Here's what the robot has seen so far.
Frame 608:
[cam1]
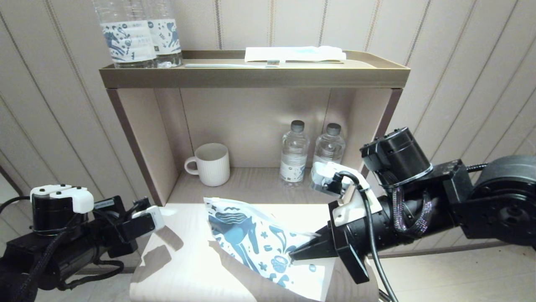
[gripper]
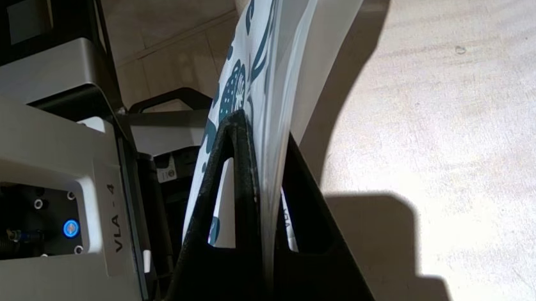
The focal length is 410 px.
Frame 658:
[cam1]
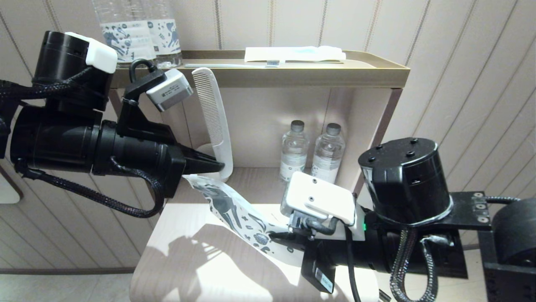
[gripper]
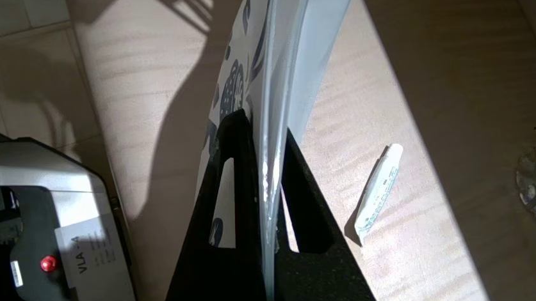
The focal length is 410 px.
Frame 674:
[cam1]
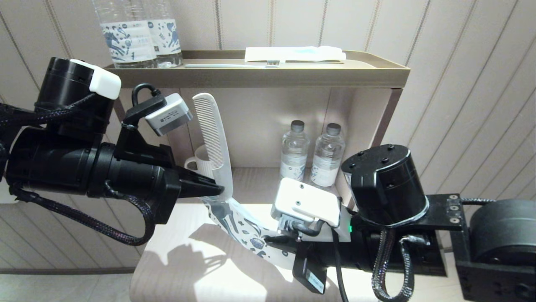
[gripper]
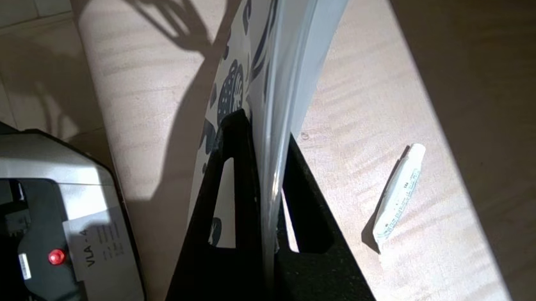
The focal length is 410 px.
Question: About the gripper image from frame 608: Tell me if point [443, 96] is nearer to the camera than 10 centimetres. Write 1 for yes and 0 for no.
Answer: 0

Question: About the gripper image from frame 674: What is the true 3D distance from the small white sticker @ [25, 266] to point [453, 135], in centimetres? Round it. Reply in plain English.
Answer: Straight-line distance, the small white sticker @ [25, 266] to point [453, 135]: 66 centimetres.

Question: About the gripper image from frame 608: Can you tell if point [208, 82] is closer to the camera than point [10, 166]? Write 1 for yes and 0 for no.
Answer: 0

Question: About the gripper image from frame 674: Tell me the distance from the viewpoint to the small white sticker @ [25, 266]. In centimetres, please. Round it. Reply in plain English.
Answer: The scene depth at the small white sticker @ [25, 266] is 64 centimetres.

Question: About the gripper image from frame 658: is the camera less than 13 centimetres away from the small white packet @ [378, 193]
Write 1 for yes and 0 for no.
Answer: 0

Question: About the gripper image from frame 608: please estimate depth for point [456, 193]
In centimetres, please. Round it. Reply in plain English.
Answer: The distance from the camera to point [456, 193] is 22 centimetres.

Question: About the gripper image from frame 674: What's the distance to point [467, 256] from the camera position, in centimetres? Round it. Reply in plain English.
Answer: From the lens, point [467, 256] is about 28 centimetres away.

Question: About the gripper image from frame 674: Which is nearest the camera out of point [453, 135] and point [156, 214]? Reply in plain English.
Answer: Looking at point [453, 135] and point [156, 214], the camera sits closer to point [156, 214].

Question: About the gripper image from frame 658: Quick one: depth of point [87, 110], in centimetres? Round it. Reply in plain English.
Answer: Point [87, 110] has a depth from the camera of 99 centimetres.

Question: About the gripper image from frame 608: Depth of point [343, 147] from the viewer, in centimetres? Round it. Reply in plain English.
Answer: Measured from the camera, point [343, 147] is 23 centimetres away.

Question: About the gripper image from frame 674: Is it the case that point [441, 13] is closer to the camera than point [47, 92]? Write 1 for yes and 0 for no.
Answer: 1

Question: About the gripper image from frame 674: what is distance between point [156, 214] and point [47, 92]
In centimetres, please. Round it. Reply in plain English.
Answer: A string stretched from point [156, 214] to point [47, 92] would measure 88 centimetres.

